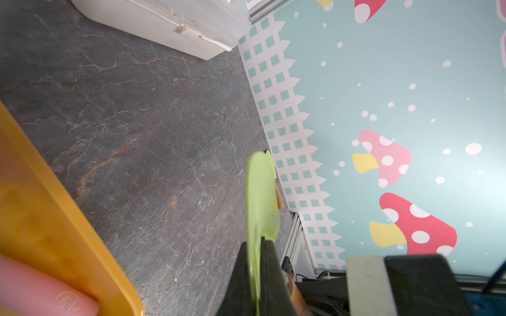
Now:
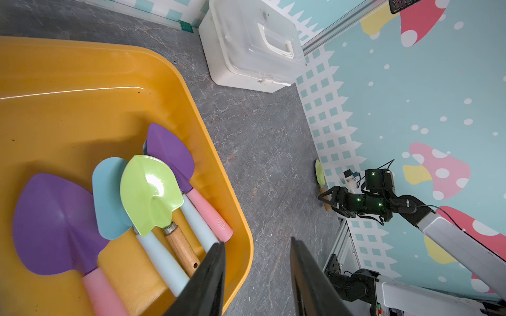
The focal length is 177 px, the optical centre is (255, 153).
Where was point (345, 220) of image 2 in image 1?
[297, 213]
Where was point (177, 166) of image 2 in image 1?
out of view
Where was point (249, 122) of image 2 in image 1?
[165, 96]
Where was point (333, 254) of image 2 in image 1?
[285, 257]
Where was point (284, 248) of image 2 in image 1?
[223, 274]
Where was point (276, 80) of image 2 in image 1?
[205, 34]
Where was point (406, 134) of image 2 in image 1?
[356, 121]
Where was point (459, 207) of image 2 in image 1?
[400, 193]
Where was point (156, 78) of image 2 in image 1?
out of view
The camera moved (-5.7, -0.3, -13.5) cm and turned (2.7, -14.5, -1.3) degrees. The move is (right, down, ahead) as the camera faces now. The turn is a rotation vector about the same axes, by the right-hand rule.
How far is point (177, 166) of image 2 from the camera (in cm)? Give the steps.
Same point in image 1: out of view, so can't triangulate
Depth ~ 28.9 cm
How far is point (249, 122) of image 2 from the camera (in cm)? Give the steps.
Same point in image 1: (165, 96)
Lens distortion: small
With the camera's turn undone = (165, 96) rotated by (-2.7, 14.5, 1.3) degrees = (218, 108)
Shift in x = 218 - 249 = -31 px
Pixels from centre = 218 - 255 = -37 px
Depth = (focal length * move right - pixels from centre * move ahead) / shift = (177 * (-5.7) - (-37) * (-13.5)) / (-31) = (-1008.9 - 499.5) / (-31) = -1508.4 / (-31) = 48.7 cm
